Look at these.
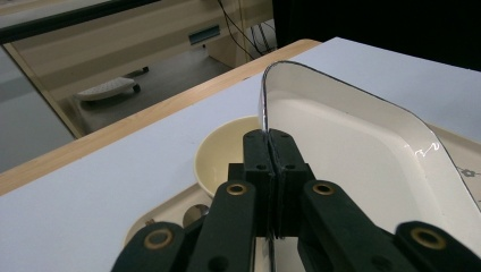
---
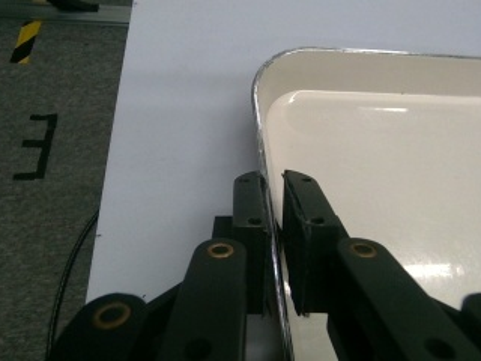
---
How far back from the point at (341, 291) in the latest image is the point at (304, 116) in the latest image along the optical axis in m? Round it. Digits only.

0.07

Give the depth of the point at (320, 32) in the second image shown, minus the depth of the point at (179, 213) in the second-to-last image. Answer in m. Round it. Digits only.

-0.10

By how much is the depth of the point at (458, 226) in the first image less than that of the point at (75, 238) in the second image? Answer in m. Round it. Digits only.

0.55

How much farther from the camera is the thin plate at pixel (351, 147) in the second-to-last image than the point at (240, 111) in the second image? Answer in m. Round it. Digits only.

0.06

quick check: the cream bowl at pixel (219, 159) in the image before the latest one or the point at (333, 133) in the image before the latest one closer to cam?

point at (333, 133) in the image before the latest one

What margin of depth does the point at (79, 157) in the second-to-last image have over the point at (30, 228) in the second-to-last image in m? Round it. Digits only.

0.12

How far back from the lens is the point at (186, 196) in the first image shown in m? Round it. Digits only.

0.29

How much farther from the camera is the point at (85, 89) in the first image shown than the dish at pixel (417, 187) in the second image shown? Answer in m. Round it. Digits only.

1.15

